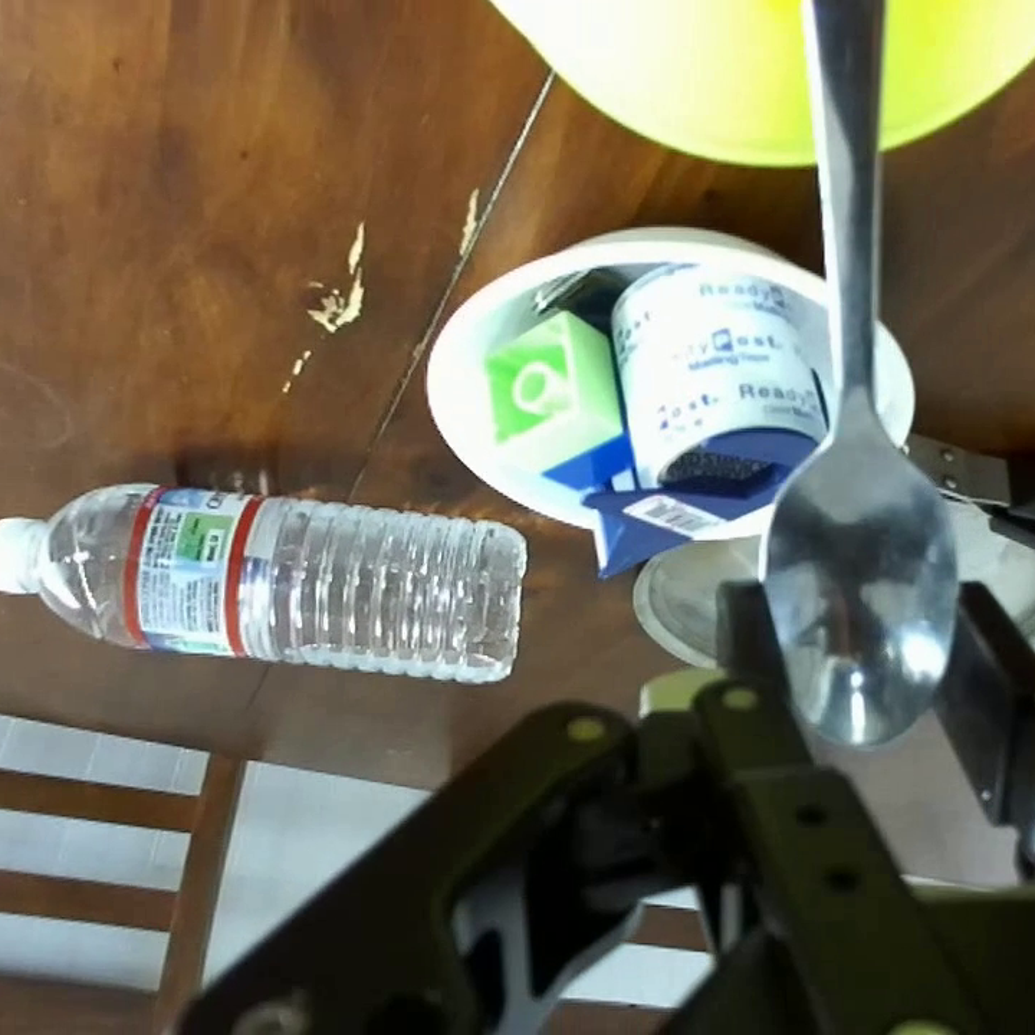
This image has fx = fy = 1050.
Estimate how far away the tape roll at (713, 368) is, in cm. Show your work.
Actual span ≈ 4.8 cm
Opposite edges: (621, 387), (804, 358)
Span in pixels = √((804 - 621)² + (387 - 358)²) = 185 px
Depth = focal length × actual span / span in pixels = 1050 × 4.8 / 185 = 27.2 cm
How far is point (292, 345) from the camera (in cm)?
33.9
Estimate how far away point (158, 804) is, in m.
1.043
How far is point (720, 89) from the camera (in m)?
0.183
